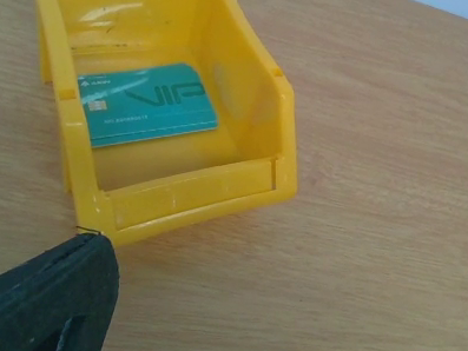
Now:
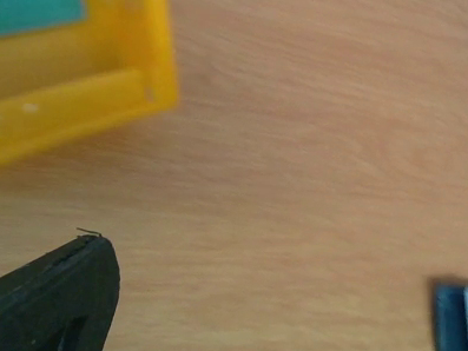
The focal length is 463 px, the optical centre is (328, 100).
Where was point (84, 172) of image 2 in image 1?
[211, 255]
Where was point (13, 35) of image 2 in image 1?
[162, 139]
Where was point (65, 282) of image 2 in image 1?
on the gripper
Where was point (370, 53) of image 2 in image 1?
[460, 166]
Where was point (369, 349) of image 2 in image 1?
out of view
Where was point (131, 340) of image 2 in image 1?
out of view
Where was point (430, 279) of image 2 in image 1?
out of view
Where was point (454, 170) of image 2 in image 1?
out of view
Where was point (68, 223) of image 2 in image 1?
[197, 300]
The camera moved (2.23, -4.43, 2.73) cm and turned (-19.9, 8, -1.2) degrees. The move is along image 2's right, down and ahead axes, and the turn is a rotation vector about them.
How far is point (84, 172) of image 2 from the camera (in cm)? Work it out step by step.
In image 1: (211, 255)
Lens distortion: small
Without the rotation = (211, 255) rotated by (19.9, -8, 1.2) degrees = (145, 88)
Parallax in y = 88 − 172 = -84 px
Pixels from centre = 88 − 100 = -12 px
Depth = (focal length × move down − pixels from centre × move ahead) ÷ parallax = (463 × (-4.43) − (-12) × 2.73) ÷ (-84) = (-2051.09 − (-32.76)) ÷ (-84) = -2018.33 ÷ (-84) = 24.0 cm
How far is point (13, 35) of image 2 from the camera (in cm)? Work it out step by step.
In image 1: (162, 139)
Lens distortion: small
Without the rotation = (162, 139) rotated by (19.9, -8, 1.2) degrees = (78, -33)
Parallax in y = -33 − 35 = -68 px
Pixels from centre = -33 − 100 = -133 px
Depth = (focal length × move down − pixels from centre × move ahead) ÷ parallax = (463 × (-4.43) − (-133) × 2.73) ÷ (-68) = (-2051.09 − (-363.09)) ÷ (-68) = -1688 ÷ (-68) = 24.8 cm
